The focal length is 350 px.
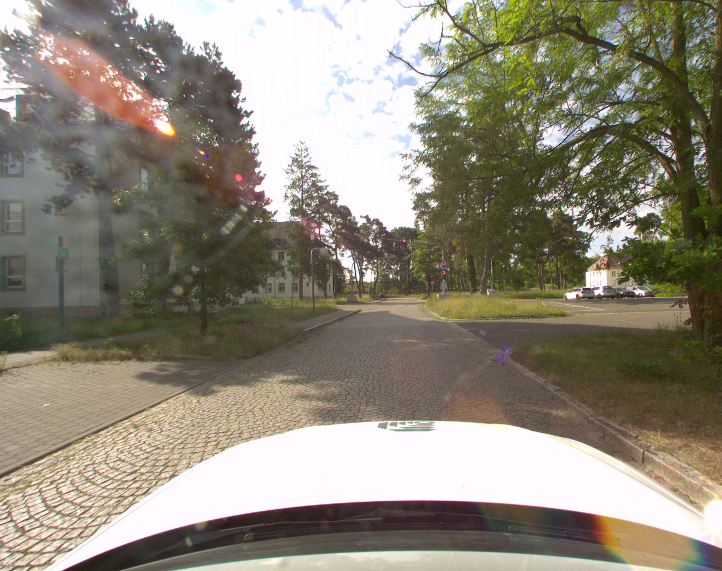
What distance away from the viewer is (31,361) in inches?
375

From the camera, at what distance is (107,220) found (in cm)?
2073

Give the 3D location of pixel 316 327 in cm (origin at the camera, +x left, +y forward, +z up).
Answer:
(185, 1587, -183)

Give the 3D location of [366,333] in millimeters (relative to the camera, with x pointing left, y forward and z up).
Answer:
(-290, 12811, -1731)

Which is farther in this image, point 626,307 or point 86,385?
point 626,307

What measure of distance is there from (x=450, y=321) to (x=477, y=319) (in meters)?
1.59

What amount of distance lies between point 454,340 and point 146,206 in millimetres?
10285

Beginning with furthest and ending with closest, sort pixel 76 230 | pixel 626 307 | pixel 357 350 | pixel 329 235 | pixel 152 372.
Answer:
pixel 329 235 → pixel 76 230 → pixel 626 307 → pixel 357 350 → pixel 152 372

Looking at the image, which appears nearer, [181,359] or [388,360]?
[388,360]

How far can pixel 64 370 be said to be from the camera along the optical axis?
28.2ft

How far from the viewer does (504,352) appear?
819 cm

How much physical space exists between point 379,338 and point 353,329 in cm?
360

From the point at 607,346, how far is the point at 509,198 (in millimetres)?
3757

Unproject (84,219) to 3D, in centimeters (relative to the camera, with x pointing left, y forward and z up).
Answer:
(1679, 2390, 403)

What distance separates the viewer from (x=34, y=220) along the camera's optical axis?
79.9 feet

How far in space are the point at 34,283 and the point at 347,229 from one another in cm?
4015

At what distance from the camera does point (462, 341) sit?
10.6 metres

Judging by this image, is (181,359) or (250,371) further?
(181,359)

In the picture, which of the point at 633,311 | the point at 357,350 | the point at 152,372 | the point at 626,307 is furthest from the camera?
the point at 626,307

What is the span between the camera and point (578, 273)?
27.7 ft

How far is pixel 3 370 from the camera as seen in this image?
8638 millimetres

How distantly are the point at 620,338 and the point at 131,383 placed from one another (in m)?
10.6

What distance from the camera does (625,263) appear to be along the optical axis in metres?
3.66
